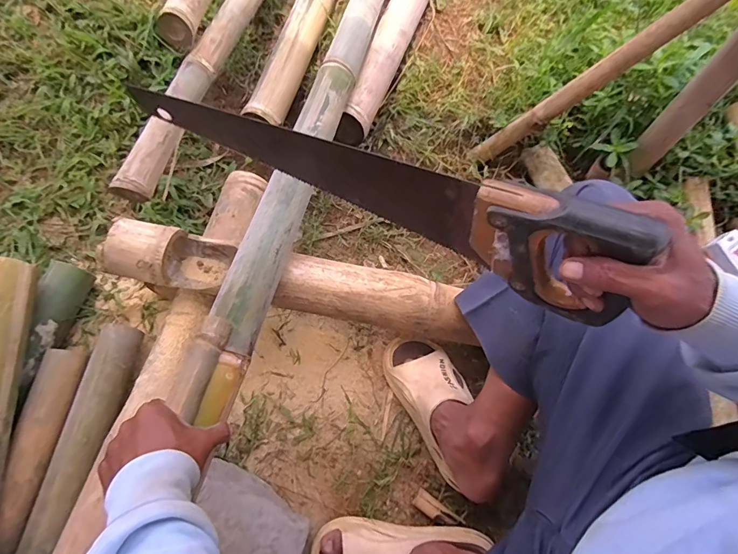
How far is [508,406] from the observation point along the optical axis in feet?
1.773

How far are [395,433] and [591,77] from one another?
26.86 inches

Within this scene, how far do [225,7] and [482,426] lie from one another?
893 mm

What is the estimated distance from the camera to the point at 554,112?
74.7cm

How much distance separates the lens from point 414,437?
672 mm

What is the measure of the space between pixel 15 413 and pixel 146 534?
40.0cm

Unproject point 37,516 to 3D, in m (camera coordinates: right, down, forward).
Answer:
(-0.428, 0.309, 0.522)

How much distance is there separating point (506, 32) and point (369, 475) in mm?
974

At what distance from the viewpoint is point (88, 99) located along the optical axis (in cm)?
85.7

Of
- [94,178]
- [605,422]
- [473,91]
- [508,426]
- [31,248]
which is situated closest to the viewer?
[605,422]

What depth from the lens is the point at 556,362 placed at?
0.479 m

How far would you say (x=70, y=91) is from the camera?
0.864m

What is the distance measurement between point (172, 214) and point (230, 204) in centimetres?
14.6

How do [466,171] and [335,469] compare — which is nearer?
[335,469]

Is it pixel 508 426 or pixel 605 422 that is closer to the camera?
pixel 605 422

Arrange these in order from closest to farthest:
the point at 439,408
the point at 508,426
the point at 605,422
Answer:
the point at 605,422 → the point at 508,426 → the point at 439,408

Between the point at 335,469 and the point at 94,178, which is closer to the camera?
the point at 335,469

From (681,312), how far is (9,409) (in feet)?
2.488

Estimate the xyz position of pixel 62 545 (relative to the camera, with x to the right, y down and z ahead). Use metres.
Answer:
(-0.384, 0.335, 0.505)

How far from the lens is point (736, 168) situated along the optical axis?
79.3 cm

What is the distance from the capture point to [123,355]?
0.626m

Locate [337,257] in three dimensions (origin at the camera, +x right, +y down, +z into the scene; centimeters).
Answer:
(-6.3, -3.9, 80.7)

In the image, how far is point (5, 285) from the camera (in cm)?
56.9
